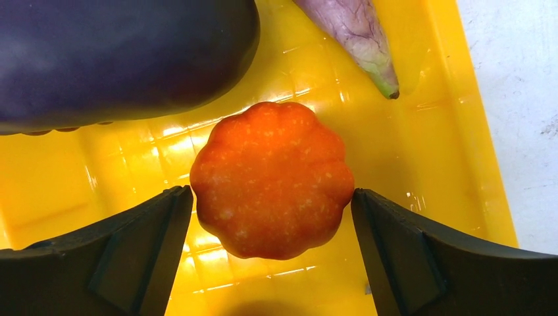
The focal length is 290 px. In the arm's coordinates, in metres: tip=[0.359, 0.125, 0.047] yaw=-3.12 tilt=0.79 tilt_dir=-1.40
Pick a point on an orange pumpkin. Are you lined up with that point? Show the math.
Orange pumpkin: pixel (272, 180)
Spot straight below the gripper: (271, 192)
Error right in the picture ~ 0.003 m
Error up in the picture ~ 0.009 m
Picture right, in the arm's axes = (cos(yaw), sin(yaw)) = (cos(-3.12), sin(-3.12)) = (-1.000, -0.022)
Picture up, in the arm's axes = (-sin(yaw), cos(yaw)) = (0.022, -1.000)
Move = error right * picture right + error up * picture up = 0.003 * (-1.000, -0.022) + 0.009 * (0.022, -1.000) = (-0.003, -0.009) m
Goal = tip + move = (0.359, 0.125) + (-0.003, -0.009) = (0.356, 0.116) m
Length of the move = sqrt((-0.003)**2 + (-0.009)**2) = 0.009 m
Lined up (within 0.02 m)? 0.009 < 0.02, so yes
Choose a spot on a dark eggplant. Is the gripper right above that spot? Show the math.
Dark eggplant: pixel (107, 60)
Spot straight below the gripper: (271, 192)
Error right in the picture ~ -0.053 m
Error up in the picture ~ 0.058 m
Picture right, in the arm's axes = (cos(yaw), sin(yaw)) = (cos(-3.12), sin(-3.12)) = (-1.000, -0.022)
Picture up, in the arm's axes = (-sin(yaw), cos(yaw)) = (0.022, -1.000)
Move = error right * picture right + error up * picture up = -0.053 * (-1.000, -0.022) + 0.058 * (0.022, -1.000) = (0.054, -0.057) m
Goal = tip + move = (0.359, 0.125) + (0.054, -0.057) = (0.413, 0.068) m
Length of the move = sqrt(0.054**2 + (-0.057)**2) = 0.079 m
Lined up (within 0.02 m)? 0.079 >= 0.02, so no
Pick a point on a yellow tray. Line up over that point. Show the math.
Yellow tray: pixel (82, 174)
Spot straight below the gripper: (271, 192)
Error right in the picture ~ -0.138 m
Error up in the picture ~ 0.002 m
Picture right, in the arm's axes = (cos(yaw), sin(yaw)) = (cos(-3.12), sin(-3.12)) = (-1.000, -0.022)
Picture up, in the arm's axes = (-sin(yaw), cos(yaw)) = (0.022, -1.000)
Move = error right * picture right + error up * picture up = -0.138 * (-1.000, -0.022) + 0.002 * (0.022, -1.000) = (0.138, 0.001) m
Goal = tip + move = (0.359, 0.125) + (0.138, 0.001) = (0.497, 0.126) m
Length of the move = sqrt(0.138**2 + 0.001**2) = 0.138 m
Lined up already (within 0.02 m)? 0.138 >= 0.02, so no
